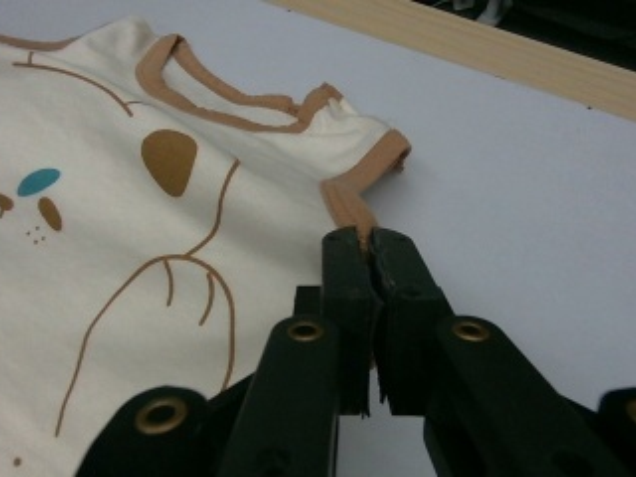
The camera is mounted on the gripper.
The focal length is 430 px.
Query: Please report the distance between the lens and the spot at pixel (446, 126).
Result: Close to 9.2 in.
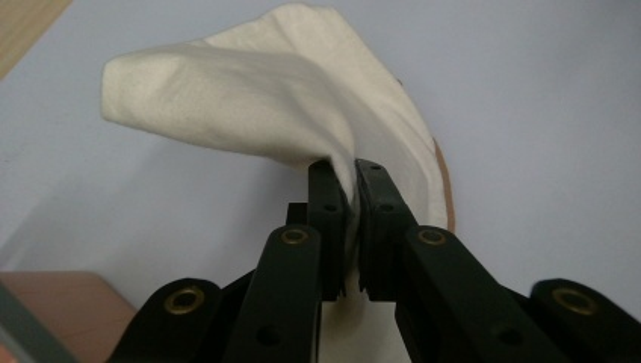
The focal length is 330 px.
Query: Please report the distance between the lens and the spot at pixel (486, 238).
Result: Close to 7.9 in.
